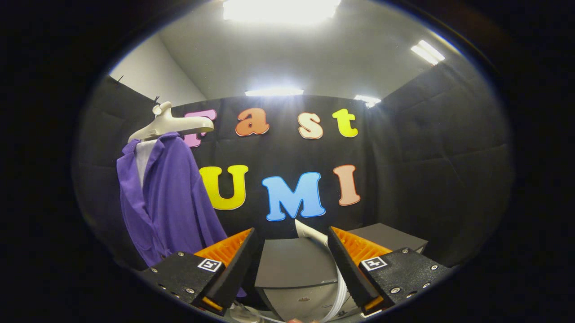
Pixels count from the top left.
1. Tell me the distance from the camera to pixel (415, 197). Round it. Say it as you would aloud.
Sixty centimetres
2. Compute the norm of the vector from pixel (325, 256) to the purple shirt near (168, 202). Round it. Say it as you would aloud.
Forty-five centimetres
3. The purple shirt near (168, 202) and pixel (227, 81): which one is nearer to the camera?
The purple shirt near (168, 202)
4. Looking at this photo, what's the depth of pixel (391, 211)? Round it. Say it as you would aloud.
Seventy-five centimetres
5. camera to pixel (355, 77) distance pls
Round it. Say it as you would aloud.
Two hundred twenty-six centimetres
